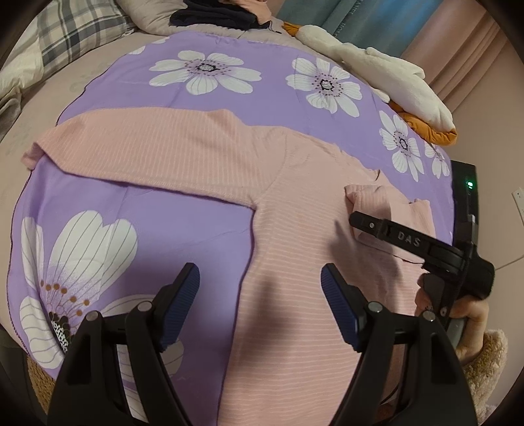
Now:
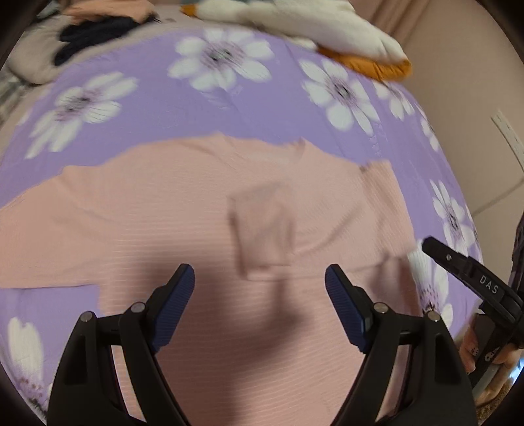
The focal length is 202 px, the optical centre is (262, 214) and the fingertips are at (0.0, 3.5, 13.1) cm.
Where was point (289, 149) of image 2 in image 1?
[372, 172]
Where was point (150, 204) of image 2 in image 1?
[295, 169]
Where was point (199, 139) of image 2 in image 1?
[322, 142]
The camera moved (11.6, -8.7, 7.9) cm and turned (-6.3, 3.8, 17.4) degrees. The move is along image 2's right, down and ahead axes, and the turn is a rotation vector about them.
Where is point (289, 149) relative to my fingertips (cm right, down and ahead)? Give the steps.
Match in image 1: (372, 172)
Lens distortion: too large to triangulate
Estimated depth ≈ 26.9 cm
Right of the camera ≈ 3.7 cm
Down from the camera ≈ -9.1 cm
Offset = (right, down, depth) - fingertips = (3.7, -9.1, 26.9) - (0.0, 3.5, 13.1) = (3.7, -12.6, 13.8) cm
Between the fingers? no
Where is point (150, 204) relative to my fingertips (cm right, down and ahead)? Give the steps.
Match in image 1: (295, 169)
Lens distortion: too large to triangulate
Estimated depth ≈ 17.7 cm
Right of the camera ≈ -11.1 cm
Down from the camera ≈ -1.0 cm
Offset = (right, down, depth) - fingertips = (-11.1, -1.0, 17.7) - (0.0, 3.5, 13.1) = (-11.1, -4.5, 4.6) cm
Between the fingers? no
